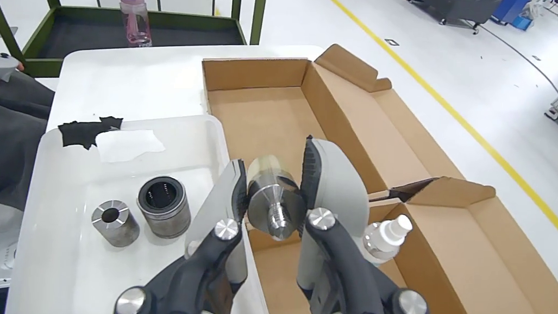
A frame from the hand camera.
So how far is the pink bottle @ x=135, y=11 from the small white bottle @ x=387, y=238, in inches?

36 inches

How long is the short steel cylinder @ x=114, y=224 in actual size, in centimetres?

6 centimetres

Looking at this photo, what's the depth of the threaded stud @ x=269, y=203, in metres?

0.11 metres

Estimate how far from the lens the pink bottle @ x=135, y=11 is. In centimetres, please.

75 centimetres

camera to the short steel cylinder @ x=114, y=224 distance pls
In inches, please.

11 inches

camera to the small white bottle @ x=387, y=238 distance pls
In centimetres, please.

25 centimetres

